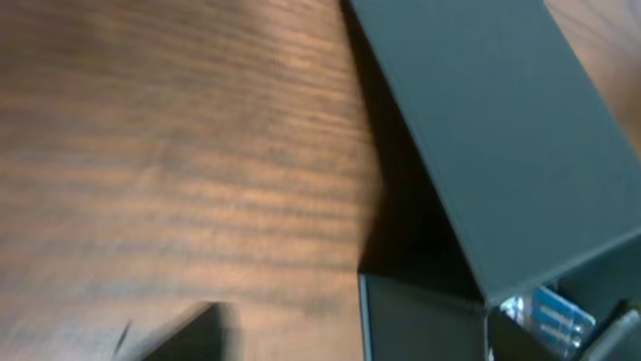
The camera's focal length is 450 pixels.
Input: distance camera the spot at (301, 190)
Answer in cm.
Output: Approx. 21.4 centimeters
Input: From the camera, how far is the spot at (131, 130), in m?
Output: Approx. 0.173 meters
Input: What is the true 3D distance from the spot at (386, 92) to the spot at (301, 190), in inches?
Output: Approx. 3.0 inches
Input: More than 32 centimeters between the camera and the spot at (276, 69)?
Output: No
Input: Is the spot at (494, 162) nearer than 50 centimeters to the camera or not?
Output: Yes
